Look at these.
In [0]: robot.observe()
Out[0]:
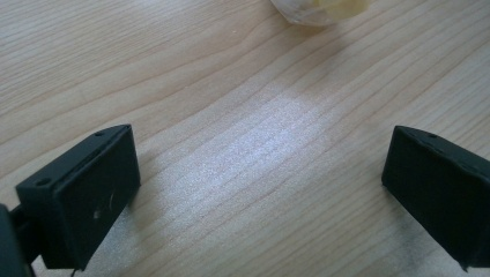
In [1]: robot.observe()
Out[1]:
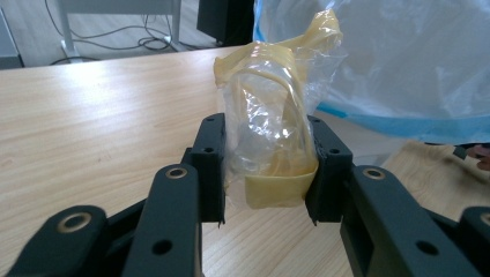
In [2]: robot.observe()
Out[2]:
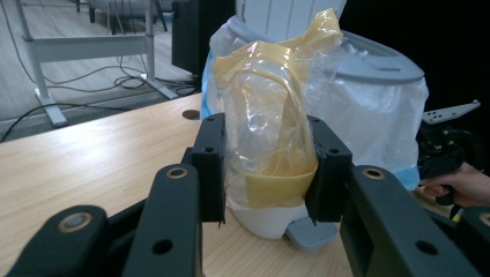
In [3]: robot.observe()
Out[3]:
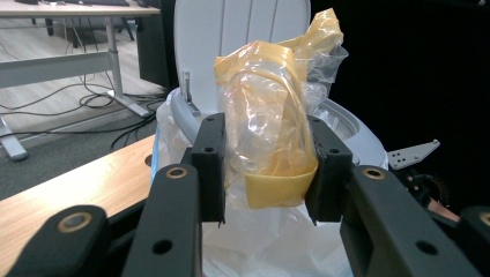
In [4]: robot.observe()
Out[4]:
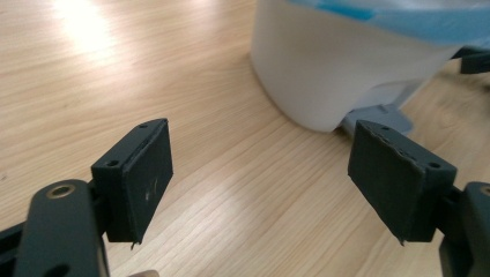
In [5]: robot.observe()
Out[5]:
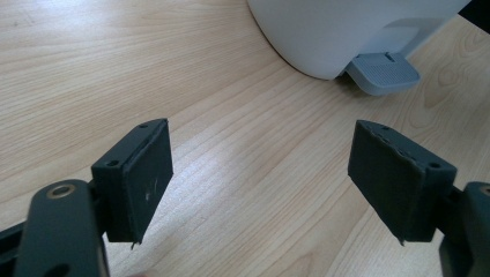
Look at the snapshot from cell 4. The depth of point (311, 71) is 22cm.
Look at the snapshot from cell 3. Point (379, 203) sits 6cm from the camera.
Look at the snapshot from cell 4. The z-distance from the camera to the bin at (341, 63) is 20cm.
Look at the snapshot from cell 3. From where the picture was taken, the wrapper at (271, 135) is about 9cm away.
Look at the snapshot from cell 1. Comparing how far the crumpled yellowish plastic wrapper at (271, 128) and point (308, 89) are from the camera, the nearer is the crumpled yellowish plastic wrapper at (271, 128).
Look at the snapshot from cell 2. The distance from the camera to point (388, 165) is 23cm.
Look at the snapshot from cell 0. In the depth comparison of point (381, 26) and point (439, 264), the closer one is point (439, 264).
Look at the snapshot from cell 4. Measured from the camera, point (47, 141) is 21cm away.
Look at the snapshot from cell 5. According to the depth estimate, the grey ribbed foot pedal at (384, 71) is 22cm from the camera.
